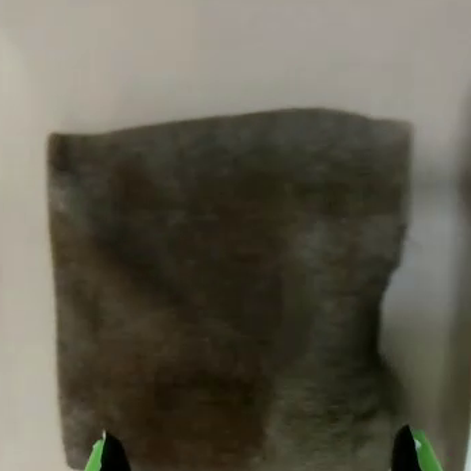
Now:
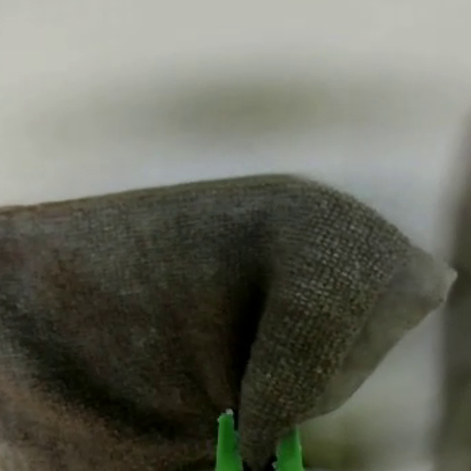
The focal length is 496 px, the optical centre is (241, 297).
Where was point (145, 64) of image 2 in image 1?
[239, 40]
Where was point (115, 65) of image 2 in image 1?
[219, 41]
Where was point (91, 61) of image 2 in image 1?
[203, 37]
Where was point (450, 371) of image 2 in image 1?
[462, 279]
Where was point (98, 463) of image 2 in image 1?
[173, 321]
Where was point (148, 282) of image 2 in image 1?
[228, 178]
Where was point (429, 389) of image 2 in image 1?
[444, 293]
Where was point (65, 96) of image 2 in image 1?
[184, 60]
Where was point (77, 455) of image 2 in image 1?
[159, 313]
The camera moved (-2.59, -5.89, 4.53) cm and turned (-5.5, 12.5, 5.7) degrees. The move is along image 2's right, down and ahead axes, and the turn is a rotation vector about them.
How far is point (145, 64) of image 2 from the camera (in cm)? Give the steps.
Same point in image 1: (239, 40)
Lens distortion: too large to triangulate
Estimated depth ≈ 13.5 cm
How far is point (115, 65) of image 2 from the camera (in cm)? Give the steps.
Same point in image 1: (219, 41)
Lens distortion: too large to triangulate
Estimated depth ≈ 13.5 cm
